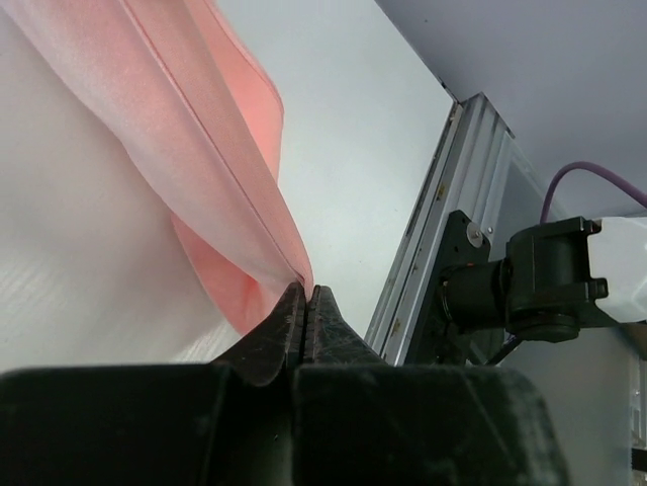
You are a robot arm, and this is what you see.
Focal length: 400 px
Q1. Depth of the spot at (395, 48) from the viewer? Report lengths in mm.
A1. 440 mm

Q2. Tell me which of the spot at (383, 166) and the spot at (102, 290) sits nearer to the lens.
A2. the spot at (102, 290)

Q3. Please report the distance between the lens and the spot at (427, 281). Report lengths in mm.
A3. 391 mm

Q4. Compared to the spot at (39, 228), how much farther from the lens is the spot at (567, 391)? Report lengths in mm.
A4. 319 mm

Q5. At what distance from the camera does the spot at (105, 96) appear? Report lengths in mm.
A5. 200 mm

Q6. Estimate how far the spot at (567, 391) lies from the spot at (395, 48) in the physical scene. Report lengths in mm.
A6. 490 mm

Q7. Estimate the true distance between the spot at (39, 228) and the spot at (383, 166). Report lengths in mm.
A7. 283 mm

